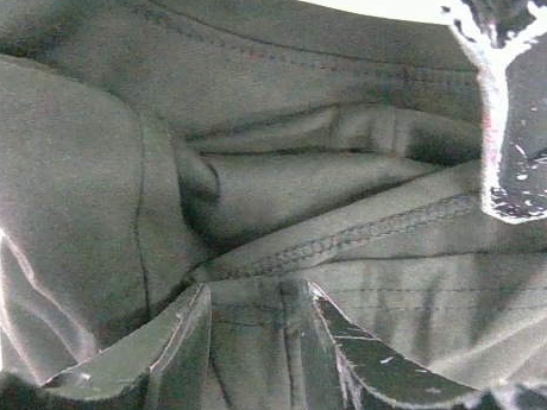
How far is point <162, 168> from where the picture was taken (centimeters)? Its depth is about 12.9cm.
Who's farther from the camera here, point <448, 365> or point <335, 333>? Point <448, 365>, it's more distant.
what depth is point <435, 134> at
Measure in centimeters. I'd estimate 15.0cm.
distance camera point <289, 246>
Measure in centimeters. Its depth is about 14.7cm.
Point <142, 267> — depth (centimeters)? I'd estimate 12.3cm.
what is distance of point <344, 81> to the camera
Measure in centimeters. It's roughly 16.1cm from the lens.
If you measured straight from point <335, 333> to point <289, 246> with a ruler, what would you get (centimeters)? That's roughly 5.1cm.
